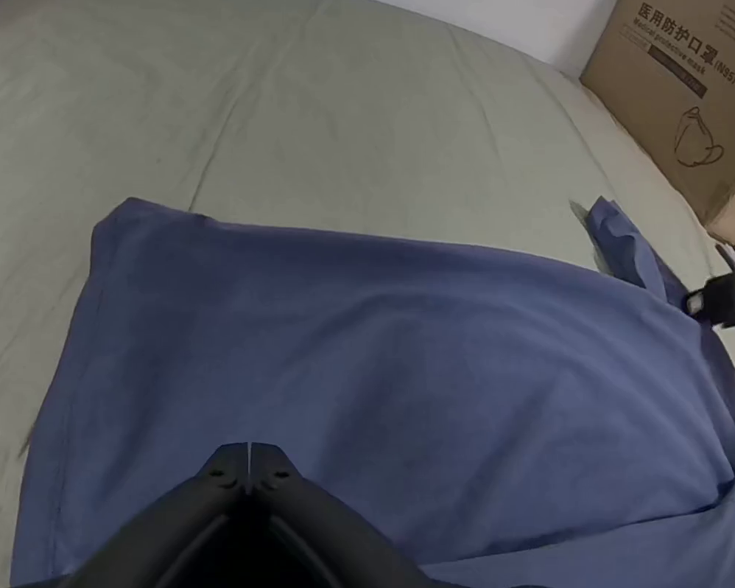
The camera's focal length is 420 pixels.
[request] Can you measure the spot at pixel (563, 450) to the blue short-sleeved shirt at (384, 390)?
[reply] ~12.7cm
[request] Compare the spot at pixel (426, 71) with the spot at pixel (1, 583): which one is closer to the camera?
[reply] the spot at pixel (1, 583)
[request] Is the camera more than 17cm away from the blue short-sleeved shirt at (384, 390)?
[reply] yes
